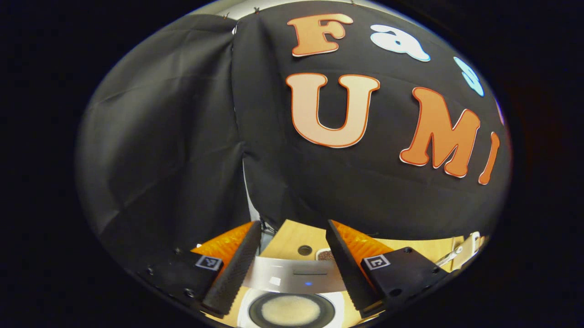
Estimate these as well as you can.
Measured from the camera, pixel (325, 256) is 43.4 centimetres away.
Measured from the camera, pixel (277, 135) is 71.6 centimetres away.
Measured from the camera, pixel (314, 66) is 44.1 centimetres away.
